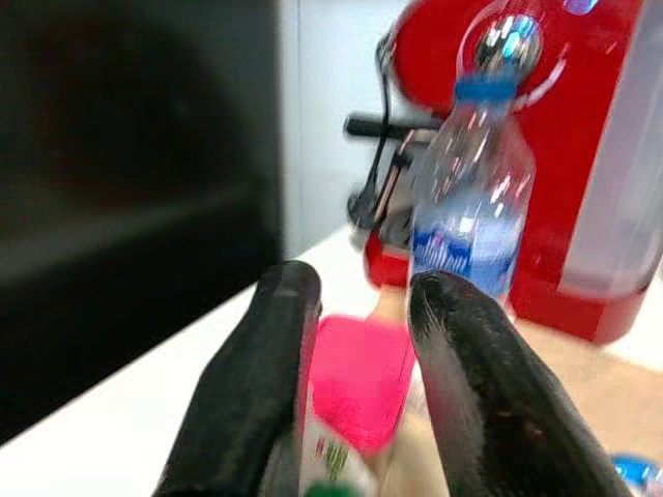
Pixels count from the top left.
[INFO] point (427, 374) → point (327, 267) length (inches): 15
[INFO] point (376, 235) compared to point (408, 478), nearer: point (408, 478)
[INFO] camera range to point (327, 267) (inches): 19
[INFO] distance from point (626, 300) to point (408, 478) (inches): 10
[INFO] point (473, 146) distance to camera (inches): 8
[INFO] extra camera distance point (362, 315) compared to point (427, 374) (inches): 12
